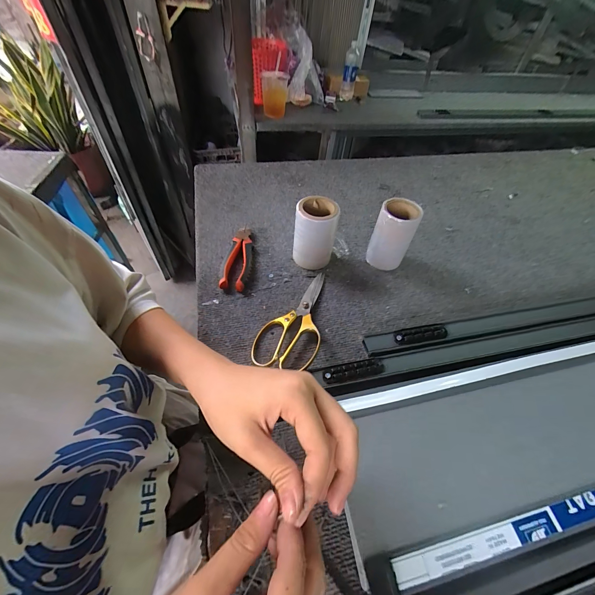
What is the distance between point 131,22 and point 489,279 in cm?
134.6

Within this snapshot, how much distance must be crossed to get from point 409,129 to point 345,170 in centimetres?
75.5

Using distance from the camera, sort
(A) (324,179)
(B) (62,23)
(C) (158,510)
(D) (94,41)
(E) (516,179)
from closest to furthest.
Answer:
(C) (158,510)
(A) (324,179)
(E) (516,179)
(B) (62,23)
(D) (94,41)

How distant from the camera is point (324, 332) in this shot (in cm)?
41.3

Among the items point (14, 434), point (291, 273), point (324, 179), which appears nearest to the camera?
point (14, 434)

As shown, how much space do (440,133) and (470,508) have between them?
146.8 cm

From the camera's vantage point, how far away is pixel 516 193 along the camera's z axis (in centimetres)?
68.6

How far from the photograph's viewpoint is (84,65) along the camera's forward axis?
94.8 cm

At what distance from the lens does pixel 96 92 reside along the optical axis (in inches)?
39.37

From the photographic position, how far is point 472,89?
1477 mm

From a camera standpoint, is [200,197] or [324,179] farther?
[324,179]

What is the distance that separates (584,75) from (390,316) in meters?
2.25

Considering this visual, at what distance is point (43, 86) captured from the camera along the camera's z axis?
1.67 metres

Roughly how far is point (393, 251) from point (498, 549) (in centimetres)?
37.2

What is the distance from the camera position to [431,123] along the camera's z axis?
121.8cm

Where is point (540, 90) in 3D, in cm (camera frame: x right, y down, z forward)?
(131.3, -111.5, 154.4)

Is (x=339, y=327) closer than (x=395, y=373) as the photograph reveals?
No

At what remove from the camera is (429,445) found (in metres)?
0.31

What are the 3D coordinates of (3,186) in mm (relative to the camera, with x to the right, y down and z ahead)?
(-209, -78, 203)

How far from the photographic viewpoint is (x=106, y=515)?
0.23 m

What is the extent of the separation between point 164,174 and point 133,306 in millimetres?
1270

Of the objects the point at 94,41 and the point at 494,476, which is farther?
the point at 94,41

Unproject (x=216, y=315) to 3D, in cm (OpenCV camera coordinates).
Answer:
(-11.7, 2.6, 41.7)
